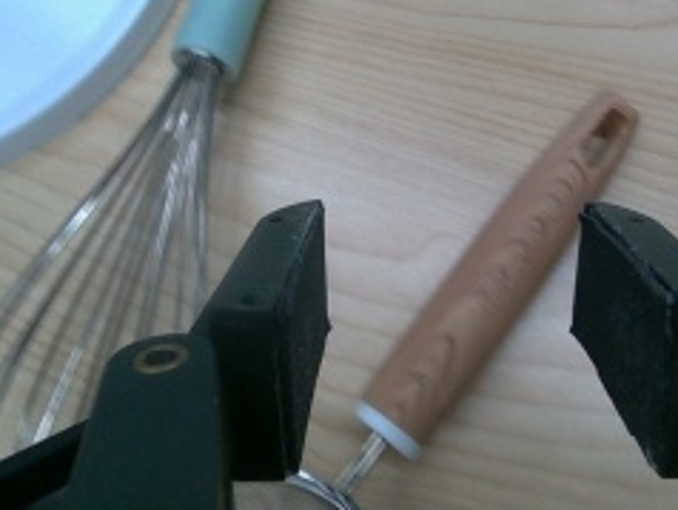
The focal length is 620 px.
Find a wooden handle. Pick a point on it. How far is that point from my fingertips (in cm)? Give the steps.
Where the fingertips would meet: at (465, 266), depth: about 11.2 cm
Wooden handle: at (514, 269), depth: about 17.1 cm
Forward = object depth - fingertip depth = 17.1 - 11.2 = 5.9 cm
Right of the fingertips: about 1.8 cm
Down from the fingertips: about 0.4 cm
Distance = sqrt(forward^2 + right^2 + down^2) = sqrt(5.9^2 + 1.8^2 + 0.4^2) = 6.2 cm
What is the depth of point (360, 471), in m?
0.173
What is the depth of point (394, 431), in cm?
15.5
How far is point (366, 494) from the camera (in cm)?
17.3
